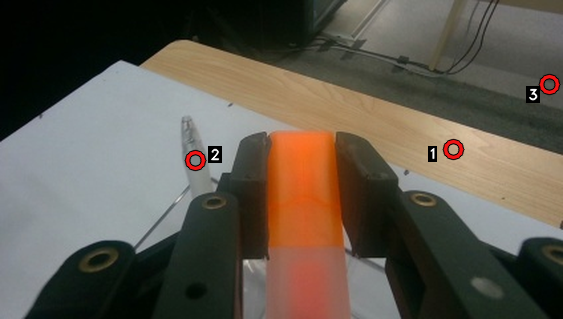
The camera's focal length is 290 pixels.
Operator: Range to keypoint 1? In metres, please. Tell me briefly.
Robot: 0.294m, roughly.
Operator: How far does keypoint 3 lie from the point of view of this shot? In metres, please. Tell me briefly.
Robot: That's 1.262m.
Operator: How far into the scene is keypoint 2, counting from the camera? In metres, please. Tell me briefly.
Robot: It's roughly 0.135m from the lens.
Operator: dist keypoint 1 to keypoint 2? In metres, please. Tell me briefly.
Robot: approx 0.269m
